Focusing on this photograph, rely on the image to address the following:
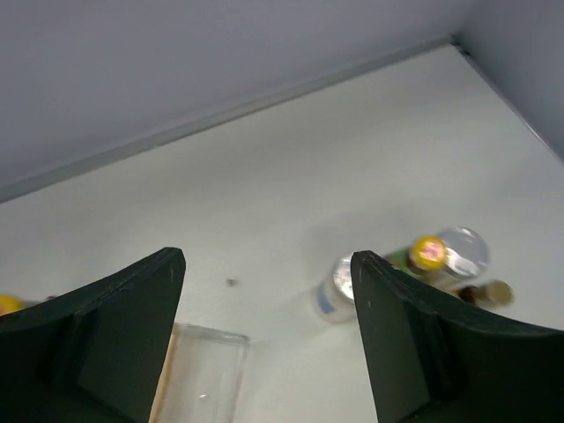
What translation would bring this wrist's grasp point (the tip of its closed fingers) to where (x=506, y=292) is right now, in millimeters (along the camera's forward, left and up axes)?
(196, -237, -59)

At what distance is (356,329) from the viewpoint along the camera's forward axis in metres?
0.473

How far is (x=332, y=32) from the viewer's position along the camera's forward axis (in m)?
0.611

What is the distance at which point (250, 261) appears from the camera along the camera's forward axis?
0.499 m

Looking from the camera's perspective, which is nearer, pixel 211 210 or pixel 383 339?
pixel 383 339

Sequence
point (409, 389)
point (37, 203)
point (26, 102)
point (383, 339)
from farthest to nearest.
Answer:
1. point (37, 203)
2. point (26, 102)
3. point (383, 339)
4. point (409, 389)

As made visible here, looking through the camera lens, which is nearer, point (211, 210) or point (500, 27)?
point (211, 210)

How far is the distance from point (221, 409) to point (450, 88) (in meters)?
0.679

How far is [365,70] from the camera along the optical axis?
67.1 centimetres

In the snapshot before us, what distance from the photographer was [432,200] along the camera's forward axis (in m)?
0.563

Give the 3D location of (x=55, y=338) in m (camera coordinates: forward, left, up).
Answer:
(0.066, 0.043, -0.023)

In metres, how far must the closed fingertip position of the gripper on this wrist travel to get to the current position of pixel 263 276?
0.349

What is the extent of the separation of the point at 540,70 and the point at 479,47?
0.134 m

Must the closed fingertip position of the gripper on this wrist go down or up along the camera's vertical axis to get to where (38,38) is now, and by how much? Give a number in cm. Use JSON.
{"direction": "up", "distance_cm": 22.1}

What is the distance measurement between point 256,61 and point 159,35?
0.177 metres

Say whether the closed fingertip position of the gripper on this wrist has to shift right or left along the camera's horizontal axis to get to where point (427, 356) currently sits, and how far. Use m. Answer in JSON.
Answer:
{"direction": "right", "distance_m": 0.037}

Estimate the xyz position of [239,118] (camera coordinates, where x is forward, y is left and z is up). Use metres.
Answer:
(0.598, 0.068, 0.171)

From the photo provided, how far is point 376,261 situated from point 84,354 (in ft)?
0.302

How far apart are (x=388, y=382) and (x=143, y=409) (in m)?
0.076

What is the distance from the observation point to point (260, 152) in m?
0.573

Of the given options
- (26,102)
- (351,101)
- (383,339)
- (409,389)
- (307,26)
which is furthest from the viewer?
(351,101)

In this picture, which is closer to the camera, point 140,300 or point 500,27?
point 140,300

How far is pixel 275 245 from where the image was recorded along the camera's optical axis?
511 millimetres

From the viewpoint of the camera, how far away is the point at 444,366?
0.065m

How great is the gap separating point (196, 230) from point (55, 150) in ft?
0.842

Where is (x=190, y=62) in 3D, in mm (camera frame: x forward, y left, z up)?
(518, 133, 235)

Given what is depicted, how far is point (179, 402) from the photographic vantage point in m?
0.422
